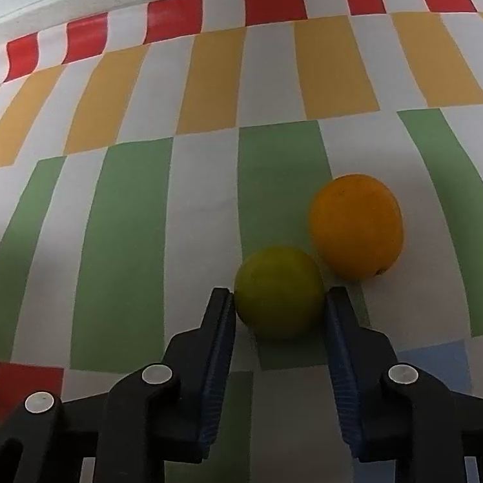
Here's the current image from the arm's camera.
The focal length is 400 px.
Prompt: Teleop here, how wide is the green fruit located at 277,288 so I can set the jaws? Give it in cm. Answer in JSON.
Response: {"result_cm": 2.6}

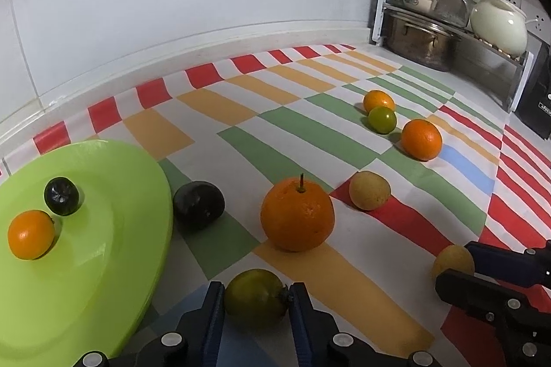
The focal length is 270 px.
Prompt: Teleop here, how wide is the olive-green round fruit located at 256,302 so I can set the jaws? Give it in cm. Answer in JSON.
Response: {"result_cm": 2.7}

